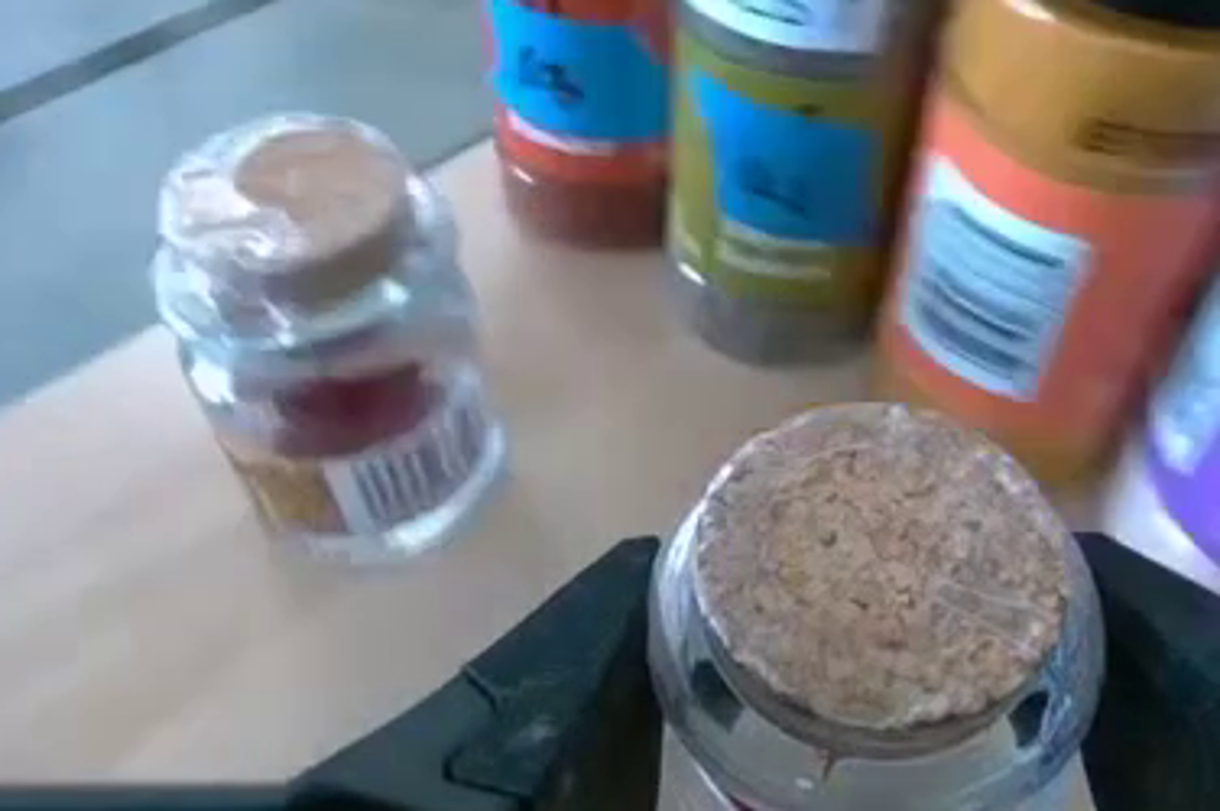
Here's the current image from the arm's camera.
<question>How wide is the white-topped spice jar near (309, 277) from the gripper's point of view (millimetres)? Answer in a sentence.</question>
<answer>Width-wise, the white-topped spice jar near (309, 277) comes in at 38 mm.</answer>
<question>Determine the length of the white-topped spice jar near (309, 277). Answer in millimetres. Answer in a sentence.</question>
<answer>The longest visible dimension of the white-topped spice jar near (309, 277) is 68 mm.</answer>
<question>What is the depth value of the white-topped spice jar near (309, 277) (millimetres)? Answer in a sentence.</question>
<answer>The white-topped spice jar near (309, 277) lies at roughly 127 mm from the camera.</answer>
